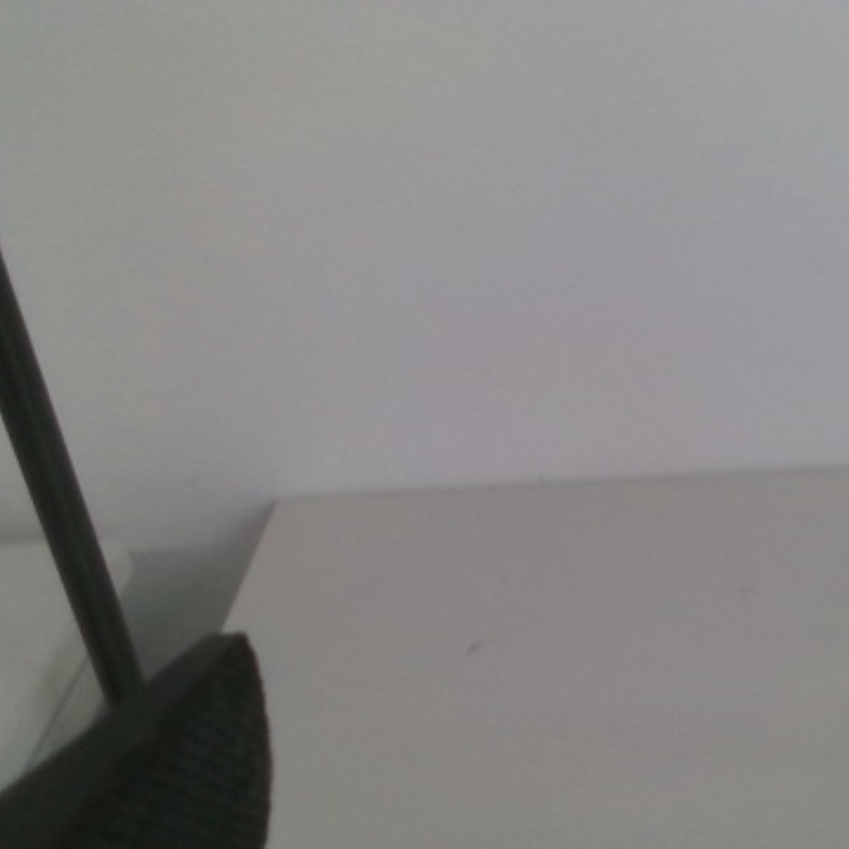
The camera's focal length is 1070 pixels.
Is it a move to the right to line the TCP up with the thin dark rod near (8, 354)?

no

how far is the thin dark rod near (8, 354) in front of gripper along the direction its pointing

299mm along the approach axis.

